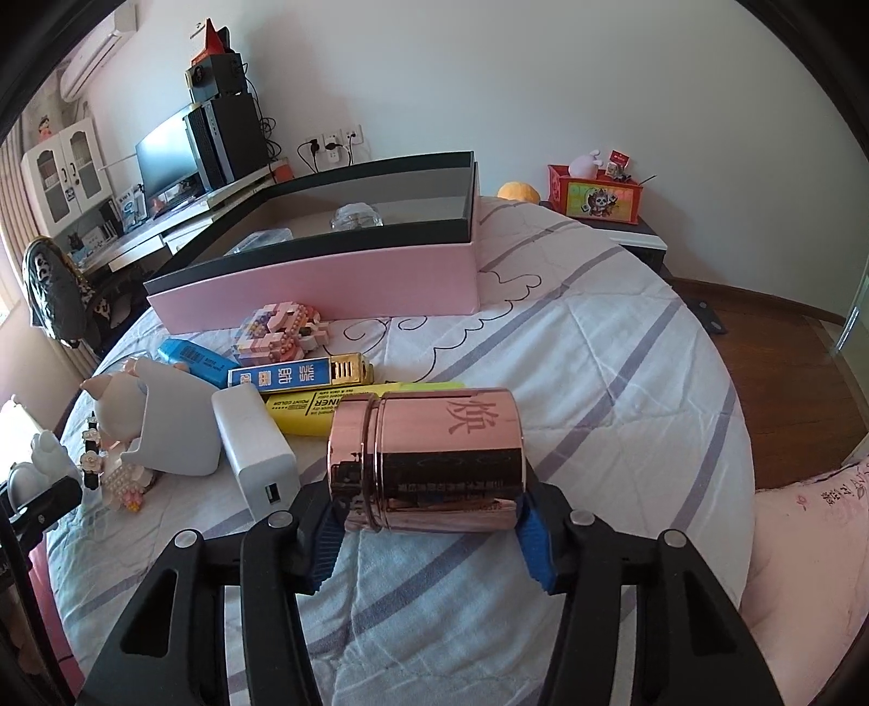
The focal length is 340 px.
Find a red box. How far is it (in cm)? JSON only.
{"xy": [604, 199], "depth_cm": 95.7}
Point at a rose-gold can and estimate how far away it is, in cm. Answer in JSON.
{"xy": [439, 459], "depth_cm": 8.7}
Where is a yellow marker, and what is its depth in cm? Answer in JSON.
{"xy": [297, 413], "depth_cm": 14.7}
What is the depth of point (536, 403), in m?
0.143
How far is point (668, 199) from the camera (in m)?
1.037
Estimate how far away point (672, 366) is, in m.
0.143
